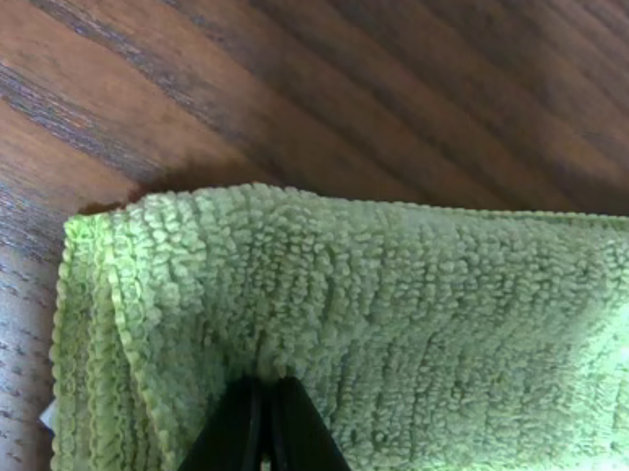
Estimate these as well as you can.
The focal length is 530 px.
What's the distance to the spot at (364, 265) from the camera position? 9.8 cm
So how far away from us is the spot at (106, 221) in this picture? 8.5 cm
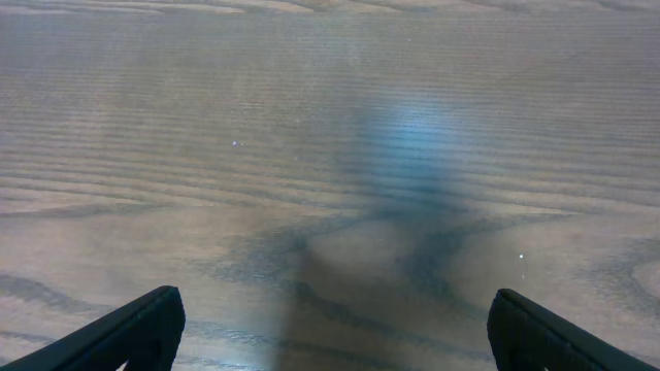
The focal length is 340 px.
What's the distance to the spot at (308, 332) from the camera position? 18.3 cm
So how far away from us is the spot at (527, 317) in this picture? 7.8 cm
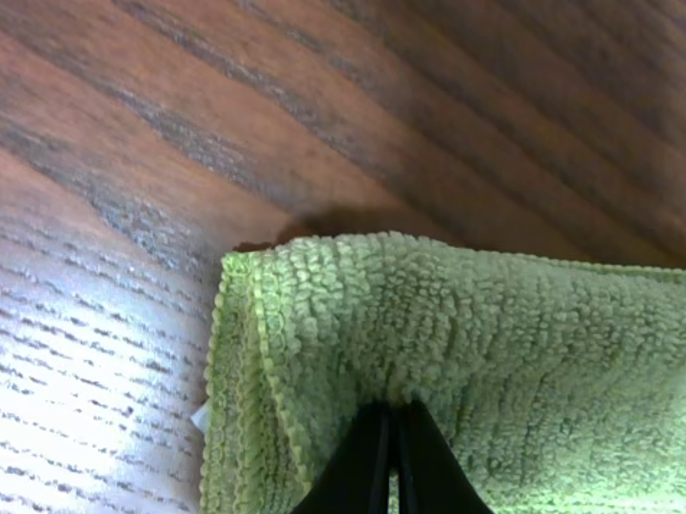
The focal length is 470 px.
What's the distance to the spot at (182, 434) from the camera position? 9.7 cm
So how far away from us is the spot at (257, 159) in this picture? 9.3 cm
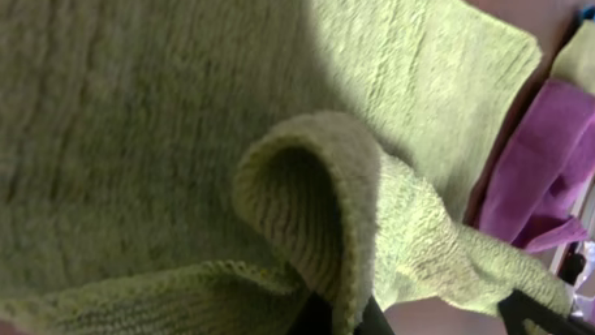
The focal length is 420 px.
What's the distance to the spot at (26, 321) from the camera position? 9.2 cm
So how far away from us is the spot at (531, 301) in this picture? 22.5 cm
